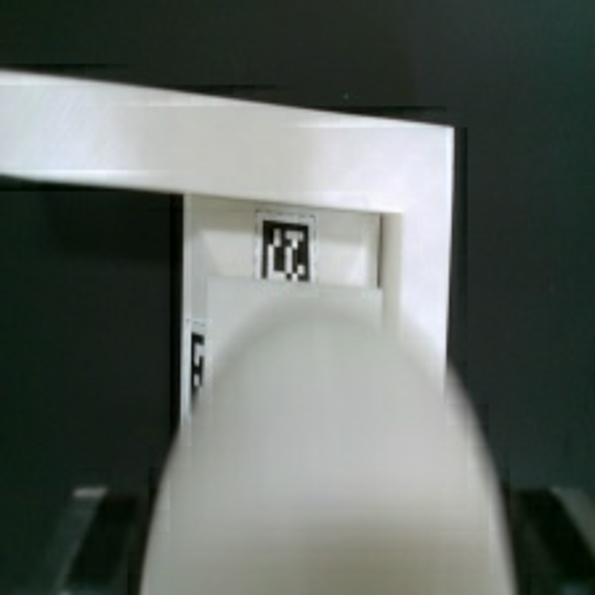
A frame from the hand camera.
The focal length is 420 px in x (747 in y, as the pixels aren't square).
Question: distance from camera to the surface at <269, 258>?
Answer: 17.1 centimeters

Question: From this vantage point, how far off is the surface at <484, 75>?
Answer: 19.4 centimeters

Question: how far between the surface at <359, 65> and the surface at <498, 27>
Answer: 6.5 centimeters

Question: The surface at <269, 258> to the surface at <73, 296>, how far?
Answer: 8.6 centimeters

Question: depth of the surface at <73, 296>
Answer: 18.1 centimeters

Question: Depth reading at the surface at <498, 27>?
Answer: 19.4 centimeters

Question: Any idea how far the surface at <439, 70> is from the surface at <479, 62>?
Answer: 1.9 centimeters

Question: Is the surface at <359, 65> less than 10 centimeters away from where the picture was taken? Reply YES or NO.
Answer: NO

